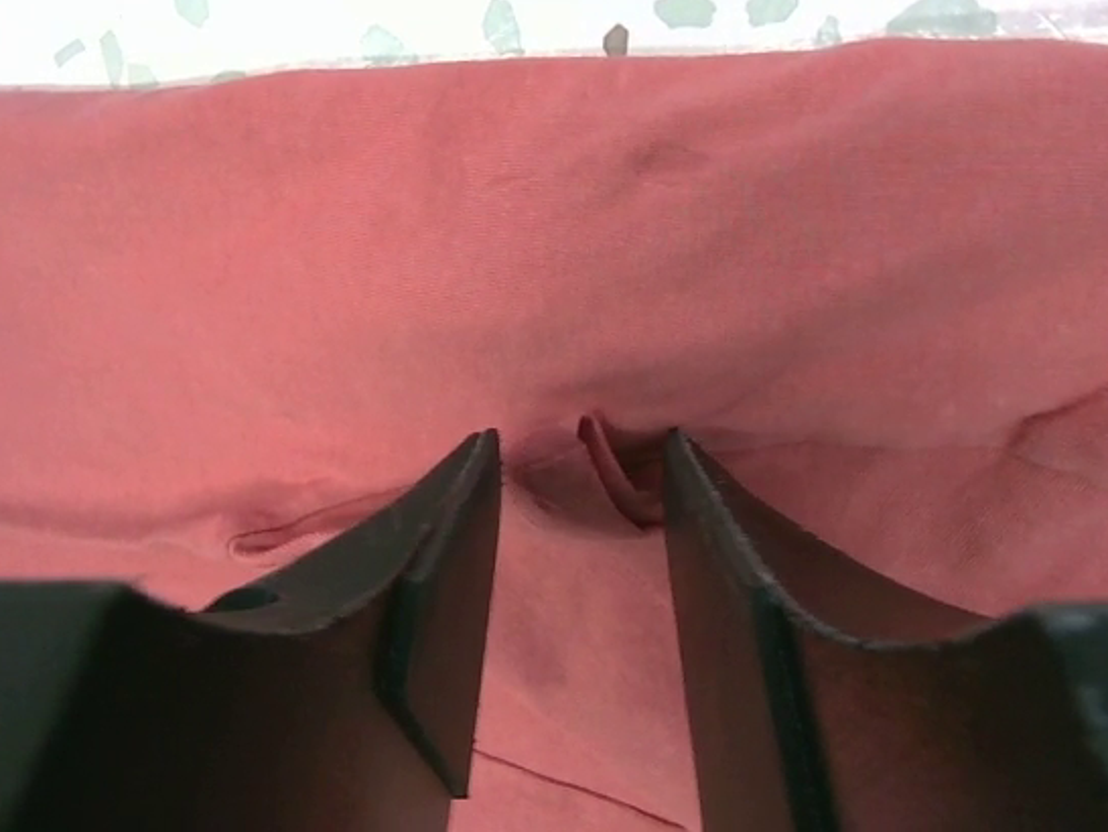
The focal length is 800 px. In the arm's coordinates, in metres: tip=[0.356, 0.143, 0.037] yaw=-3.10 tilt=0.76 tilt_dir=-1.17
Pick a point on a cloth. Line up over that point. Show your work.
Cloth: pixel (571, 224)
Going straight down, the gripper lands at: (588, 445)
Offset right in the picture ≈ -0.002 m
Offset up in the picture ≈ 0.042 m
Picture right, in the arm's axes = (cos(yaw), sin(yaw)) = (cos(-3.10), sin(-3.10)) = (-0.999, -0.042)
Picture up, in the arm's axes = (-sin(yaw), cos(yaw)) = (0.042, -0.999)
Move = offset right × picture right + offset up × picture up = -0.002 × (-0.999, -0.042) + 0.042 × (0.042, -0.999) = (0.004, -0.042) m
Target = tip + move = (0.356, 0.143) + (0.004, -0.042) = (0.360, 0.101) m
Length of the move = √(0.004² + (-0.042)²) = 0.042 m
Already lined up (within 0.02 m)? 0.042 ≥ 0.02, so no
